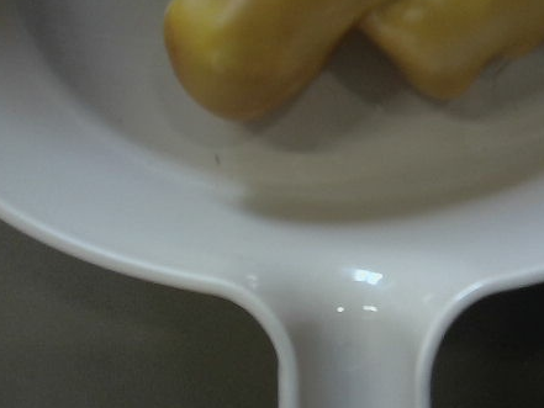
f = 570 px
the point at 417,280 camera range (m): 0.126
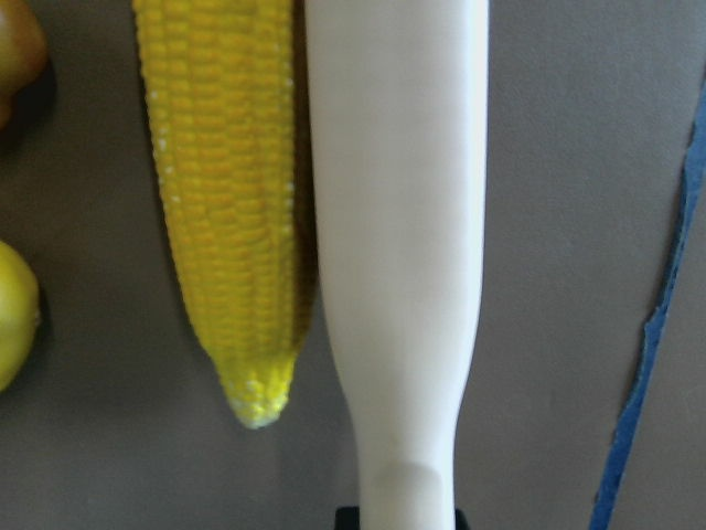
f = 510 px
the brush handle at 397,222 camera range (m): 0.103
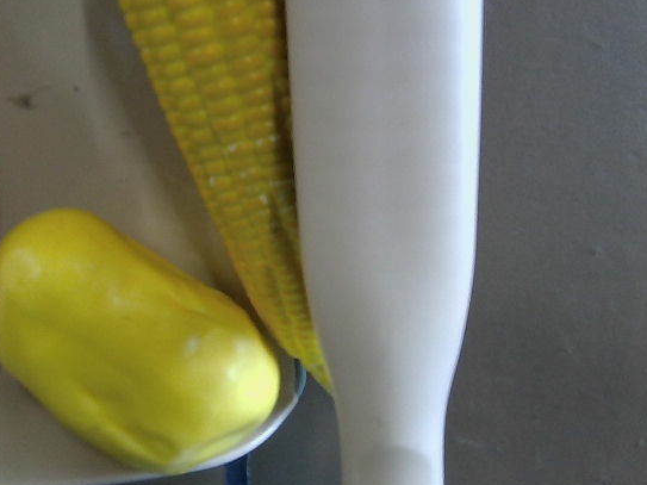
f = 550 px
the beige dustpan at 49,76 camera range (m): 0.180
